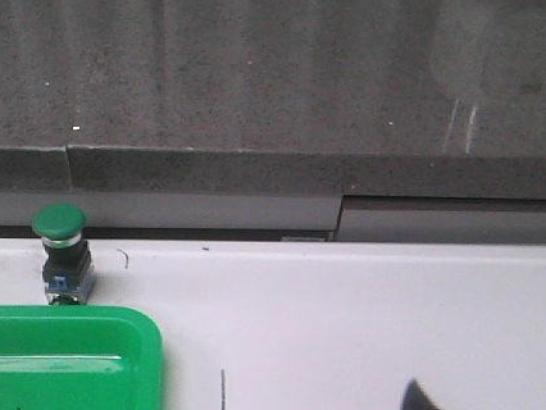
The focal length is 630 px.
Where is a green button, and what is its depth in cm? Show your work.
Position in the image: (59, 222)
Edge pixels: (32, 222), (85, 222)
Size in the image = 85 - 32 = 53 px
Real size ≈ 3.7 cm
Distance from the camera = focal length * real size / size in the image = 630 * 3.7 / 53 = 44.0 cm
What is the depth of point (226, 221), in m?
0.564
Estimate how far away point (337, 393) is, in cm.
44.0
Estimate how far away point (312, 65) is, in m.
0.621
